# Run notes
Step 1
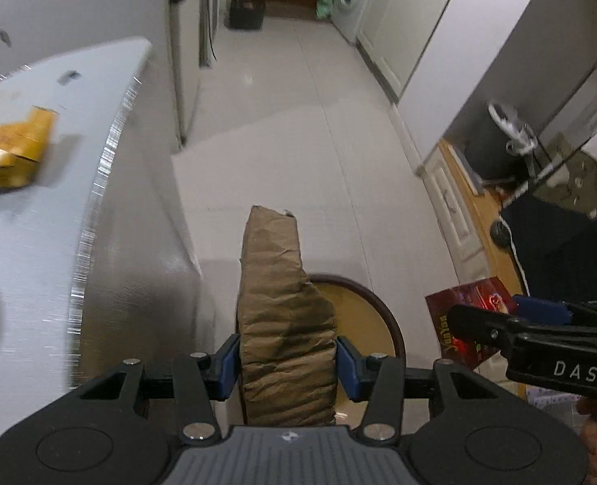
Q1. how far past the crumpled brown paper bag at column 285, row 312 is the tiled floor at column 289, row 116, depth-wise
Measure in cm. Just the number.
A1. 127

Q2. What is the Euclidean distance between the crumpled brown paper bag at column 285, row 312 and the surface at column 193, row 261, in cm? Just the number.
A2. 47

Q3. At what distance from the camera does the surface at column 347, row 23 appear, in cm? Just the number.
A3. 195

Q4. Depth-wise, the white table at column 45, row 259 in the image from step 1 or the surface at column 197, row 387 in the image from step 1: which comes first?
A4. surface at column 197, row 387 in the image from step 1

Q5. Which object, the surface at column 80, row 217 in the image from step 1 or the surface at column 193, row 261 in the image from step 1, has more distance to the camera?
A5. surface at column 193, row 261 in the image from step 1

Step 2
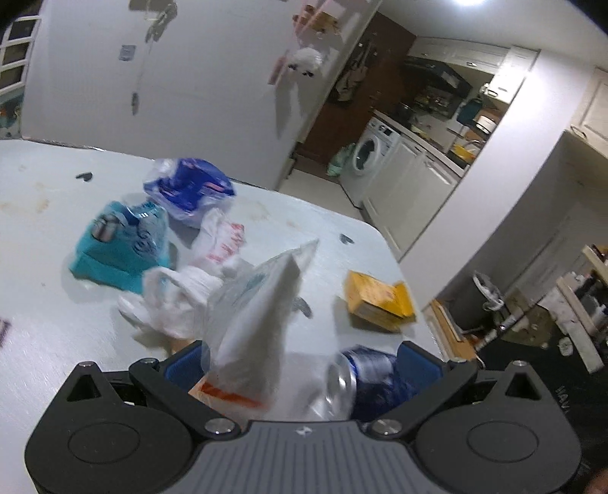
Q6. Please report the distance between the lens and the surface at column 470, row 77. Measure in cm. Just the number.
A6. 164

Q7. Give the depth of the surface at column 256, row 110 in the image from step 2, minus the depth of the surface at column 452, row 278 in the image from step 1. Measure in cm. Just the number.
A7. -33

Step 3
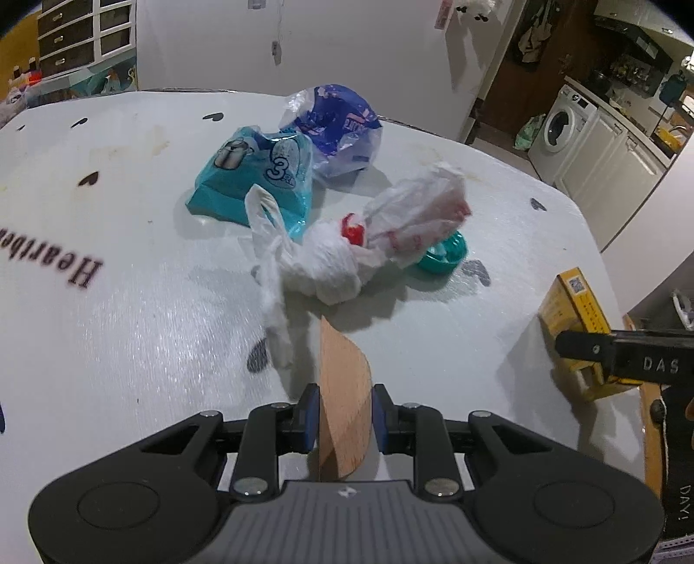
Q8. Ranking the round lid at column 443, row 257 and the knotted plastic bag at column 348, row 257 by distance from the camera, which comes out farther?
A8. round lid

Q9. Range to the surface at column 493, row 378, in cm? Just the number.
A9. 20

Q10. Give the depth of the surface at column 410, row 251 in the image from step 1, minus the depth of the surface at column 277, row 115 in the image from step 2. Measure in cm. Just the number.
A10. 32

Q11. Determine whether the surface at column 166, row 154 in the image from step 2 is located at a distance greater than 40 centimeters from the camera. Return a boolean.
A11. true

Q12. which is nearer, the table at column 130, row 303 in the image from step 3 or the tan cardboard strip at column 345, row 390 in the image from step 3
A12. tan cardboard strip

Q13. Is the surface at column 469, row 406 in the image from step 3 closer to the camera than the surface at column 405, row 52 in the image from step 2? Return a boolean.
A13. true

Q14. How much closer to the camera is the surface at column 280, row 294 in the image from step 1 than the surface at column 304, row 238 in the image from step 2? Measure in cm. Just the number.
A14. 29

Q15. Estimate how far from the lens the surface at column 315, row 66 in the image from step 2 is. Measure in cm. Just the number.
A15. 67

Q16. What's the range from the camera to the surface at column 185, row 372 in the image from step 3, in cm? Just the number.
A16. 17

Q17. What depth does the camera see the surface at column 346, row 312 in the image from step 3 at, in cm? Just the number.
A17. 21

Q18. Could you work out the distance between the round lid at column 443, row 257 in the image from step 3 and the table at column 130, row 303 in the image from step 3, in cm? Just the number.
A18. 23

